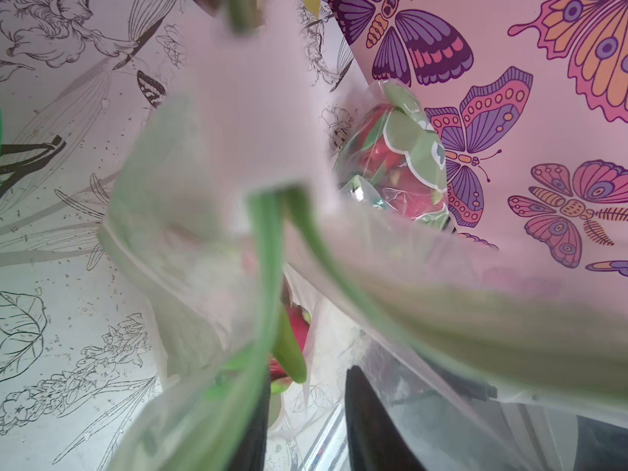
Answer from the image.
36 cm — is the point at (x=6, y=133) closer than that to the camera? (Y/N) Y.
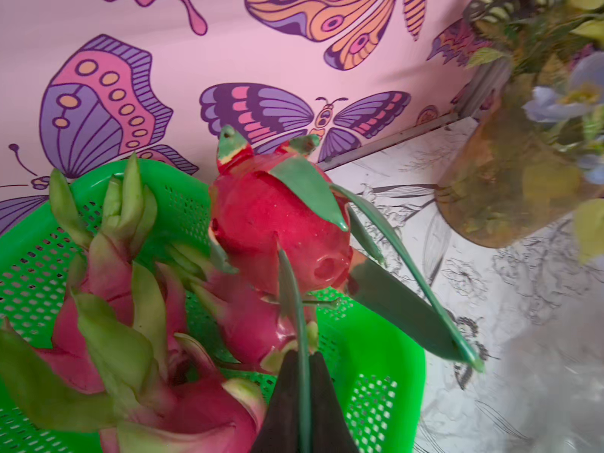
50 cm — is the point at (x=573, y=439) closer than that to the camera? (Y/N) Y.
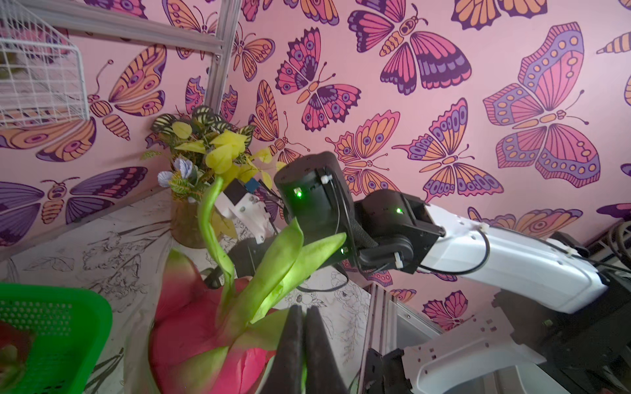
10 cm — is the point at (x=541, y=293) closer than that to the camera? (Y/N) N.
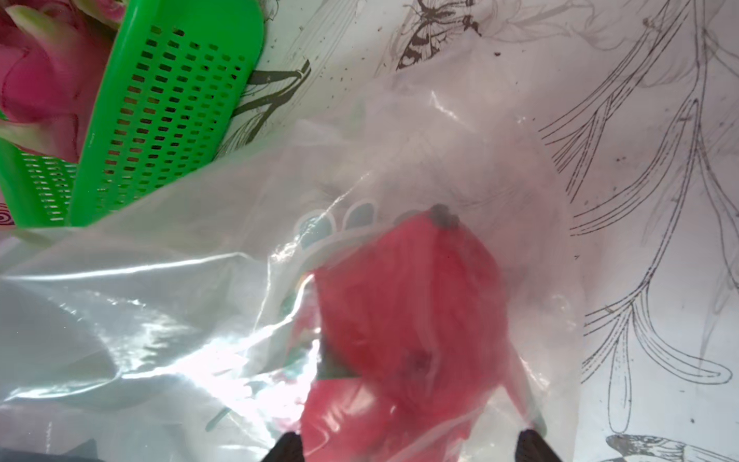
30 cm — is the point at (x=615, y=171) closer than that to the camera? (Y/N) Y.
